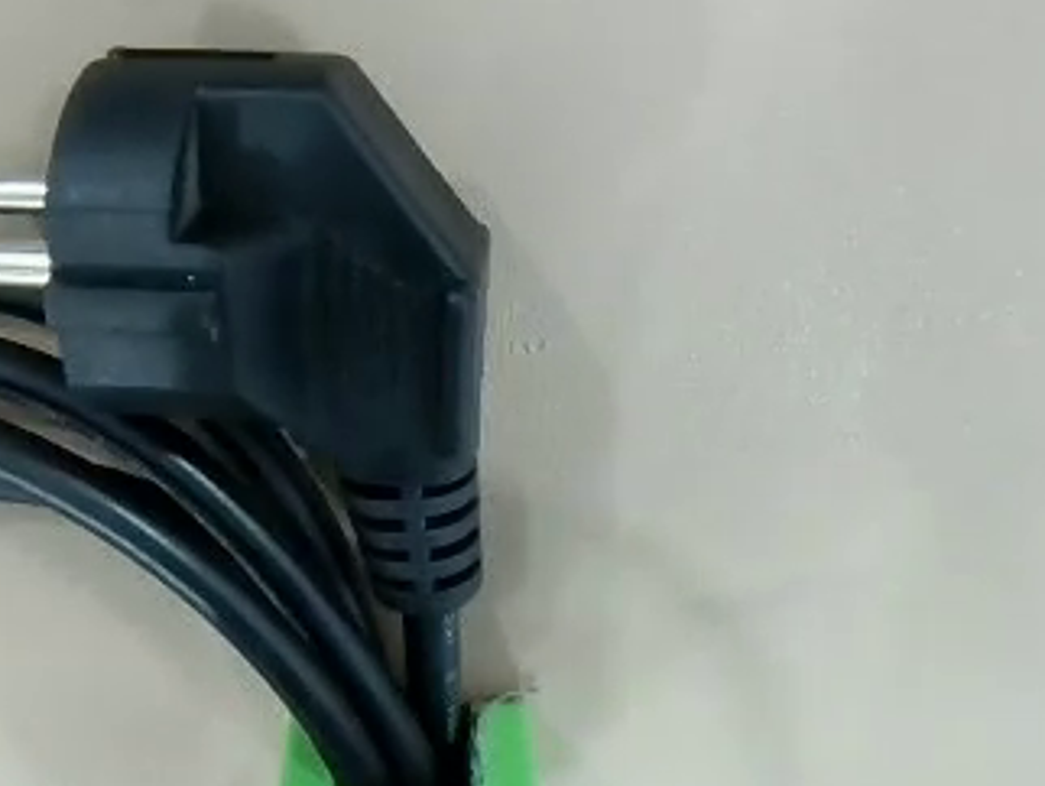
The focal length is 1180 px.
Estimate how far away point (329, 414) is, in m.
0.108
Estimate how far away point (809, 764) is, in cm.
15.5
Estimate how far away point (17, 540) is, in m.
0.140
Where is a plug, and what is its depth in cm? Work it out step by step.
Pixel: (254, 254)
Edges: (192, 417), (397, 117)
Apparent size = √((397 - 192)² + (417 - 117)²) = 363 px
Real size ≈ 3.3 cm
Distance from the camera = focal length × real size / apparent size = 1180 × 3.3 / 363 = 10.7 cm
